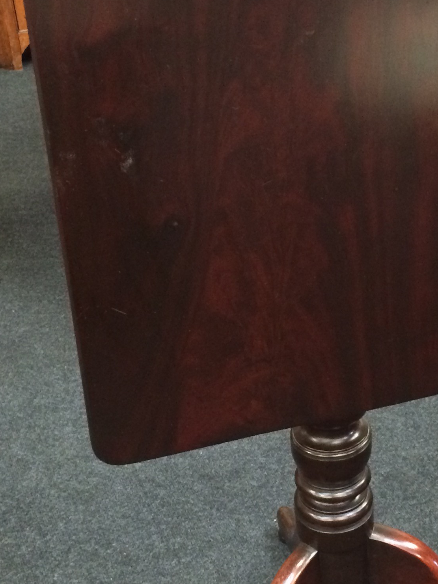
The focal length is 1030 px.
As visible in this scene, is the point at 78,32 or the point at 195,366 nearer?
the point at 78,32

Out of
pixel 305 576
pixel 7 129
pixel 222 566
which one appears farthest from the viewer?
pixel 7 129

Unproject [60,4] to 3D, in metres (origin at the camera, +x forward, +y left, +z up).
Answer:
(0.68, 0.10, 0.19)

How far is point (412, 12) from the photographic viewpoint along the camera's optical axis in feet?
2.43

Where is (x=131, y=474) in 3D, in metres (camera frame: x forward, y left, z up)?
(1.61, 0.13, -0.28)

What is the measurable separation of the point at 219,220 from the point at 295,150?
0.25 ft

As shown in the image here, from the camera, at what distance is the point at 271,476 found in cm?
158

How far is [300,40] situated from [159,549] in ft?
3.03

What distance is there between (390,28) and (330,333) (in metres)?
0.26

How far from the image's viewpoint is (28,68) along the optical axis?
12.1ft

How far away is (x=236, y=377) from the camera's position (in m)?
0.85

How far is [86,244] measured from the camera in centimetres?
76

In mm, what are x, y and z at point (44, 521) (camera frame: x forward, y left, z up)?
(1537, 252, -334)

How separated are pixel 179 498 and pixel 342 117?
92 centimetres

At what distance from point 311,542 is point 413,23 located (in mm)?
567

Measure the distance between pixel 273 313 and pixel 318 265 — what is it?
2.1 inches

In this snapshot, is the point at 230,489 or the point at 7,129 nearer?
the point at 230,489

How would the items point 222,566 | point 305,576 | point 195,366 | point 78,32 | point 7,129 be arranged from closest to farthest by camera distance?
point 78,32, point 195,366, point 305,576, point 222,566, point 7,129

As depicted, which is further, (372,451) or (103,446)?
(372,451)

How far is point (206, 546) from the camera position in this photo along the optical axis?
1.46 m

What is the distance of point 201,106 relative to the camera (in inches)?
28.6

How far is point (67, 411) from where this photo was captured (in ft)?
5.89

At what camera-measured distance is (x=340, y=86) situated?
747mm
